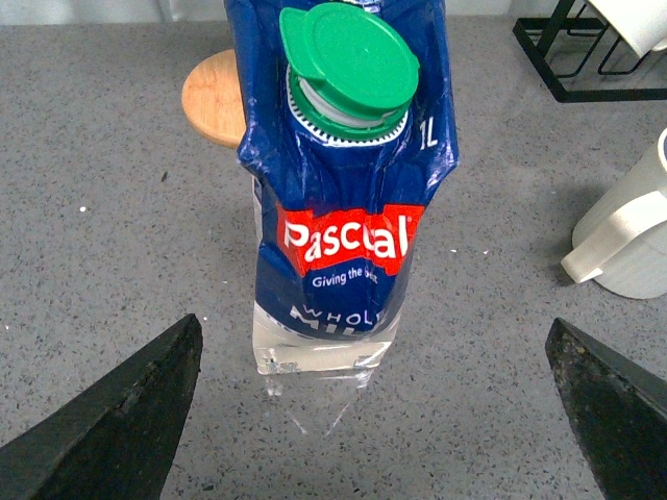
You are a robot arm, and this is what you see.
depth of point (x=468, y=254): 30.6 centimeters
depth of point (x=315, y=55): 8.9 centimeters
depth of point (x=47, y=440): 6.2 centimeters
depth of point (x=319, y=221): 10.5 centimeters
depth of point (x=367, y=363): 23.9 centimeters
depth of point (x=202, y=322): 26.1 centimeters
